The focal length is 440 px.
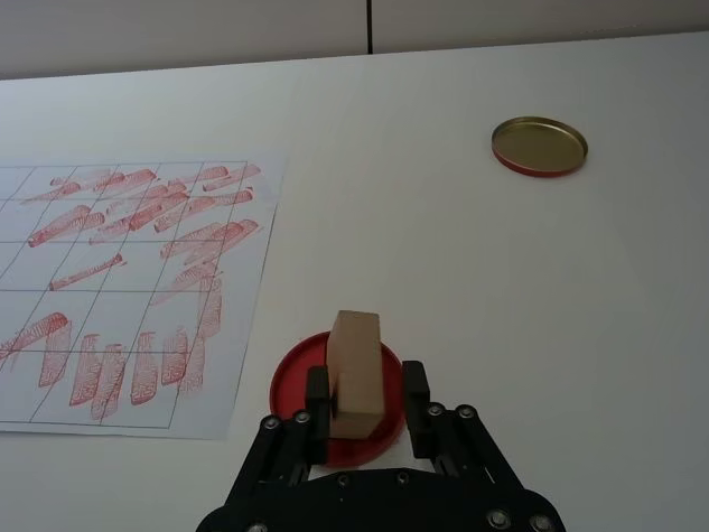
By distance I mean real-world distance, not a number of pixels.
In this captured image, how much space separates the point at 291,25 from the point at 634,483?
1.405 ft

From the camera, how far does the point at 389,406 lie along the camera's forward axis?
0.208 metres

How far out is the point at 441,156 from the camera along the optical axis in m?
0.331

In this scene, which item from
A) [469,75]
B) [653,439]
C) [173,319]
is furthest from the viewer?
[469,75]

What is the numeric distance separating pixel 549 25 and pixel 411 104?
182 mm

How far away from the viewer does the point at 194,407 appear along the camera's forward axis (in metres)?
0.218

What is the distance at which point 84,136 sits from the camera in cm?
36.1

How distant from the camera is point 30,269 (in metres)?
0.275

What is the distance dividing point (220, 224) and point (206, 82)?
0.186 metres

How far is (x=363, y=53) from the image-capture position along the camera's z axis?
435 mm

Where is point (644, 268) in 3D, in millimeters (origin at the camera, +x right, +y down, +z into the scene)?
(173, 1, 262)

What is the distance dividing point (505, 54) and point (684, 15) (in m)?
0.186

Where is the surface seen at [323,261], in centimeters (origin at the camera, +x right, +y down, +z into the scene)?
(-1.9, -0.3, 27.3)

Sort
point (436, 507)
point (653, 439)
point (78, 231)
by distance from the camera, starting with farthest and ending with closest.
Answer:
point (78, 231)
point (653, 439)
point (436, 507)

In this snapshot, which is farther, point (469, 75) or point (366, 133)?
point (469, 75)

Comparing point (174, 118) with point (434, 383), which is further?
point (174, 118)

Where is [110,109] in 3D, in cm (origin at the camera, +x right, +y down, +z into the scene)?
(-21.4, -13.8, 38.3)

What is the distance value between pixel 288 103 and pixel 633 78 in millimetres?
305

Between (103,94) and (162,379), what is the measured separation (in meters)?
0.303

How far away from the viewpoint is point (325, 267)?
270mm

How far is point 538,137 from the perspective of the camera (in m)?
0.336

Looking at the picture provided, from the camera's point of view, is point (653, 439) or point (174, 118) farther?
point (174, 118)

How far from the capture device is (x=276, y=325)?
24.6 centimetres
